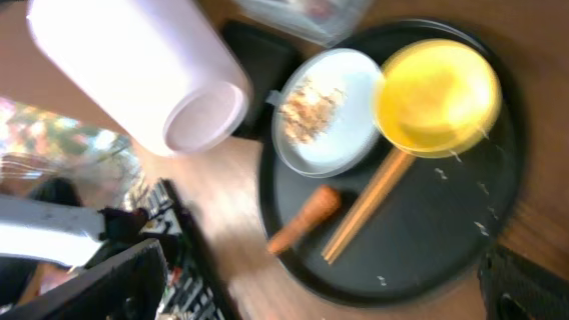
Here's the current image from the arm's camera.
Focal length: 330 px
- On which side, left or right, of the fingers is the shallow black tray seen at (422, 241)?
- For the shallow black tray seen at (422, 241), it's right.
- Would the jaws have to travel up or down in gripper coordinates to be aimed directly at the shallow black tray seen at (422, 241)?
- In gripper coordinates, pointing straight at the shallow black tray seen at (422, 241) requires the gripper to move down.
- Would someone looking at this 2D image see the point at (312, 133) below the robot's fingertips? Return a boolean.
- False.
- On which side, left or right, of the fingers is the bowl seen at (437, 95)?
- For the bowl seen at (437, 95), it's right.
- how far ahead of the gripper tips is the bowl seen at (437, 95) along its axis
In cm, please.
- About 29.0 centimetres, forward only.
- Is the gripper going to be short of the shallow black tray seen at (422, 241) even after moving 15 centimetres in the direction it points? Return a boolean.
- True
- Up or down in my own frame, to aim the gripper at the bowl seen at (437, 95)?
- In the gripper's frame, pointing straight at the bowl seen at (437, 95) requires the gripper to move down.
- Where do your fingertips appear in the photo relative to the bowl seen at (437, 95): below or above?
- In the photo, the fingertips are below the bowl seen at (437, 95).
